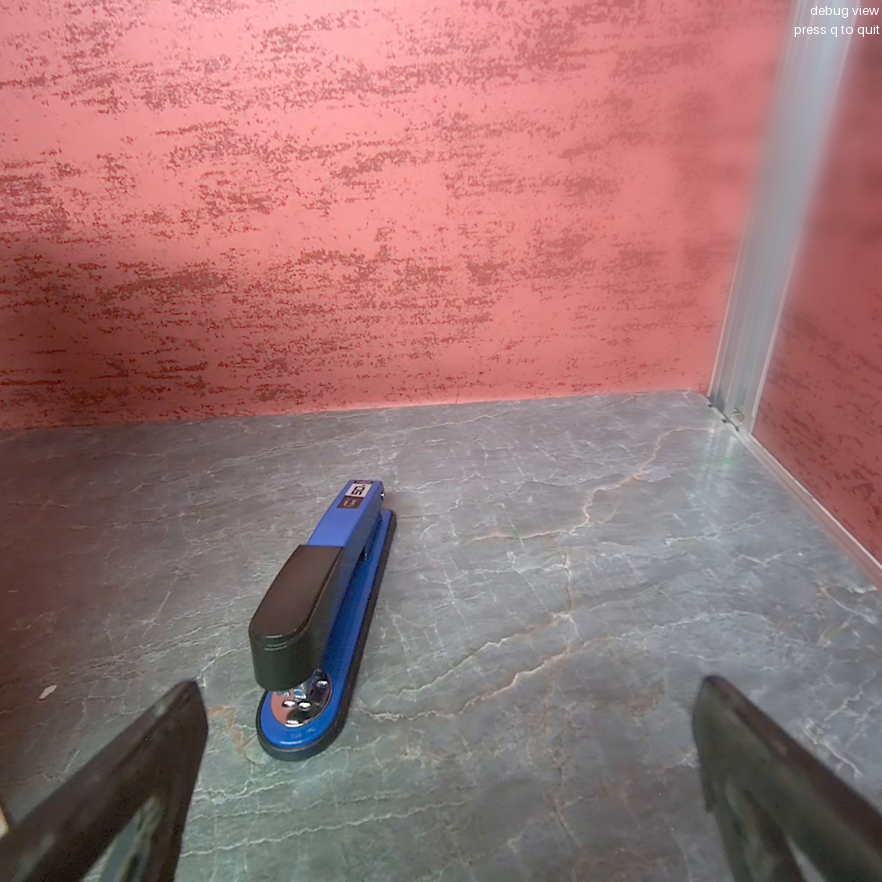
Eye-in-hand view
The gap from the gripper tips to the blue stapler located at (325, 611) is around 14.1 cm.
